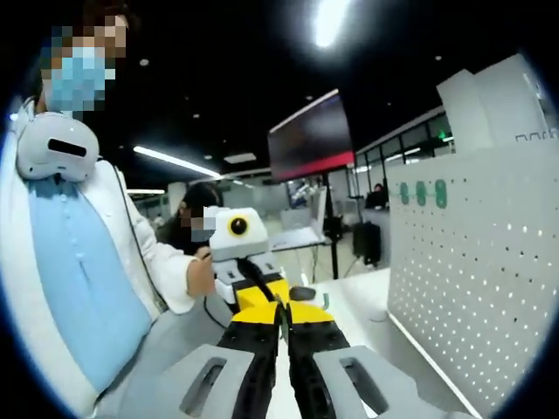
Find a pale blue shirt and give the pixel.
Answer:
(79, 288)

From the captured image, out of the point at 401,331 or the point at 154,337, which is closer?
the point at 154,337

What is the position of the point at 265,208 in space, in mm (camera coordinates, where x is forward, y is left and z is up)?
(5259, 503, 206)

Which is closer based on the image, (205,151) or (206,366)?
(206,366)

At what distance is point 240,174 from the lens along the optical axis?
5.22 m

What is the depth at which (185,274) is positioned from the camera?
278 mm

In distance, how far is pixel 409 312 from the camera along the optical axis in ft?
0.95

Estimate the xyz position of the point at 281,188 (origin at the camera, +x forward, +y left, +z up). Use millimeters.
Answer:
(5297, 30, 762)

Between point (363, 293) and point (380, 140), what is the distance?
16.227 ft

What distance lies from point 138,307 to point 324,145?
0.81 meters

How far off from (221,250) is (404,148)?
190.52 inches

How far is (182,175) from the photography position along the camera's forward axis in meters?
4.78

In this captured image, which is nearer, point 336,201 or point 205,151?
point 205,151

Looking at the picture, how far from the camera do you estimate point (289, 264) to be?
3.12 metres

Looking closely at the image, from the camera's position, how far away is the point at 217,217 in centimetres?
22.2

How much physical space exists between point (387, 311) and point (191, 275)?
1.564 feet

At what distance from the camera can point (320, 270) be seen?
8.736 feet

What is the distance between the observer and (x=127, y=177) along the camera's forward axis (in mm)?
3614
